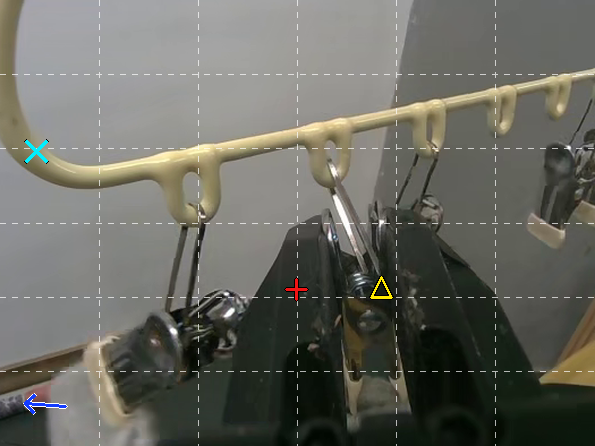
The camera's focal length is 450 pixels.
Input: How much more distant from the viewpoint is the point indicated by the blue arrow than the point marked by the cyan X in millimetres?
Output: It's 812 millimeters farther away.
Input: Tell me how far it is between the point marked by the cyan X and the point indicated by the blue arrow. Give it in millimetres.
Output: About 1007 millimeters, straight-line.
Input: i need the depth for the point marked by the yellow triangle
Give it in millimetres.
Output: Roughly 91 millimeters from the viewpoint.
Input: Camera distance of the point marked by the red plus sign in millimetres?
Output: That's 77 millimeters.
